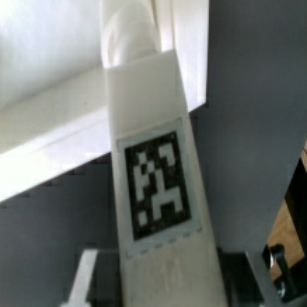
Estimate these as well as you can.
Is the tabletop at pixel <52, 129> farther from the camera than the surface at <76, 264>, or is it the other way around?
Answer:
surface at <76, 264>
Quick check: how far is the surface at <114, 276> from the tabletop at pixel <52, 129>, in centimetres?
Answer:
10.0
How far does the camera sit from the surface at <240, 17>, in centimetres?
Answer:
17.5
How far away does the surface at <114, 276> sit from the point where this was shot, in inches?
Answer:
2.9
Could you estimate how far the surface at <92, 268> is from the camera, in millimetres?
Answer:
77
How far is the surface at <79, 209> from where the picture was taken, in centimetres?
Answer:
25.6
